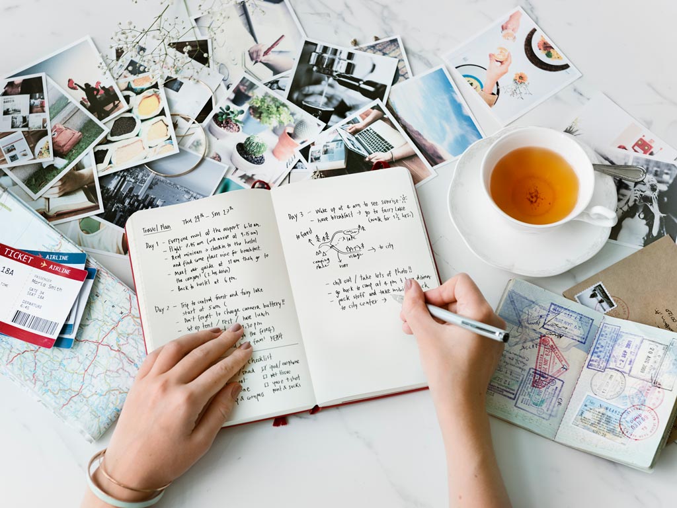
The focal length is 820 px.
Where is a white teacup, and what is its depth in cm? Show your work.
Position in the image: (568, 155)
Edges: (498, 139), (616, 217)
Span in the image = √((616 − 498)² + (217 − 139)²) = 141 px
Physical span ≈ 13.1 cm
Depth = focal length × physical span ÷ span in the image = 820 × 13.1 ÷ 141 = 76.2 cm
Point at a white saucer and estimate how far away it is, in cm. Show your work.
Position in the image: (514, 239)
Edges: (448, 198), (598, 251)
Span in the image = √((598 − 448)² + (251 − 198)²) = 159 px
Physical span ≈ 15.0 cm
Depth = focal length × physical span ÷ span in the image = 820 × 15.0 ÷ 159 = 77.4 cm
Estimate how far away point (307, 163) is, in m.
0.83
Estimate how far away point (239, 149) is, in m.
0.83
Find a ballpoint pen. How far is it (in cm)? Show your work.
Position in the image: (462, 321)
Edges: (391, 294), (508, 337)
Span in the image = √((508 − 391)² + (337 − 294)²) = 125 px
Physical span ≈ 10.8 cm
Depth = focal length × physical span ÷ span in the image = 820 × 10.8 ÷ 125 = 70.8 cm
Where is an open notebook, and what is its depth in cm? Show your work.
Position in the image: (291, 284)
Edges: (131, 262), (438, 284)
Span in the image = √((438 − 131)² + (284 − 262)²) = 308 px
Physical span ≈ 29.0 cm
Depth = focal length × physical span ÷ span in the image = 820 × 29.0 ÷ 308 = 77.2 cm
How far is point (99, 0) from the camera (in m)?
0.86
